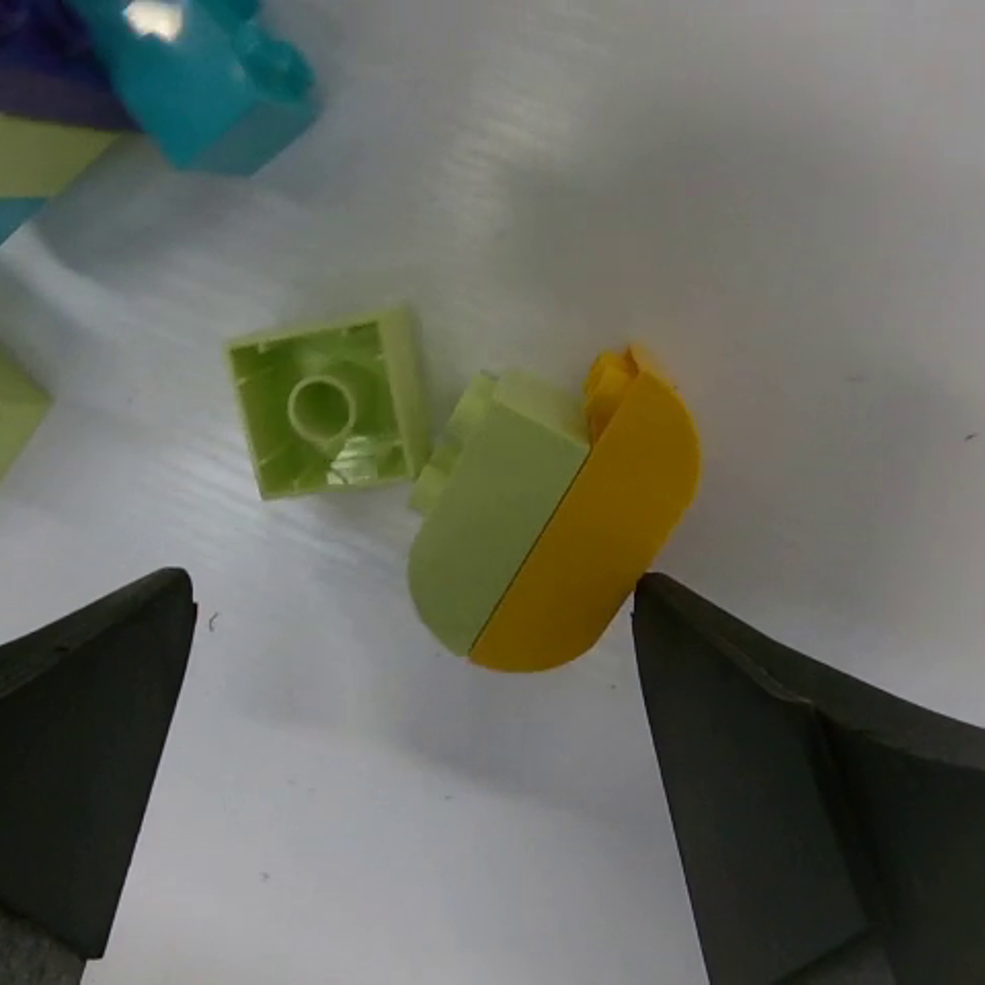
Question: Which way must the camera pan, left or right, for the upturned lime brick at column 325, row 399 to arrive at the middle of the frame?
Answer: left

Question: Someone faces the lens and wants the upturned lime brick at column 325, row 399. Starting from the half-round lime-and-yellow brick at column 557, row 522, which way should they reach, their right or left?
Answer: right

